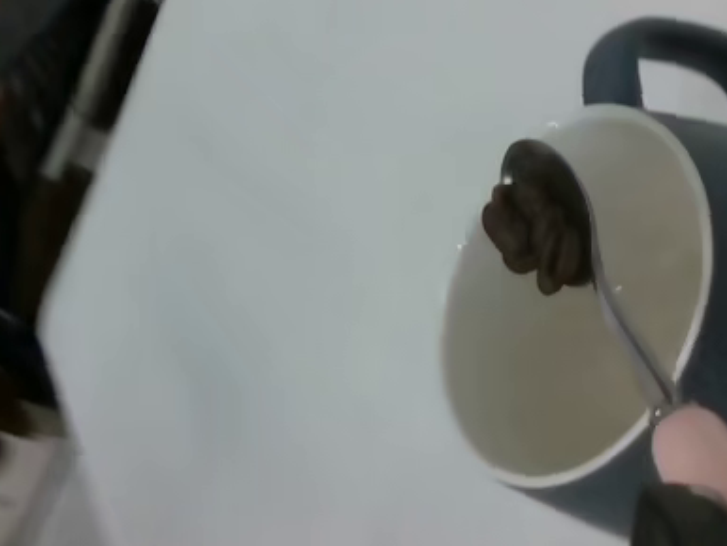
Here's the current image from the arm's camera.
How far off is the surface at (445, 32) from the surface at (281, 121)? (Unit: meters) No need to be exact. 0.14
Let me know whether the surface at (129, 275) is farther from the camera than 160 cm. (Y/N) N.
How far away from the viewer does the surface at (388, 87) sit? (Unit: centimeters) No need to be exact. 49
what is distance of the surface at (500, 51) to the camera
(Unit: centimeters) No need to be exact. 42
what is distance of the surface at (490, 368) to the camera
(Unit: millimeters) 245
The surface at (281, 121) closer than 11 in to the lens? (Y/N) N.
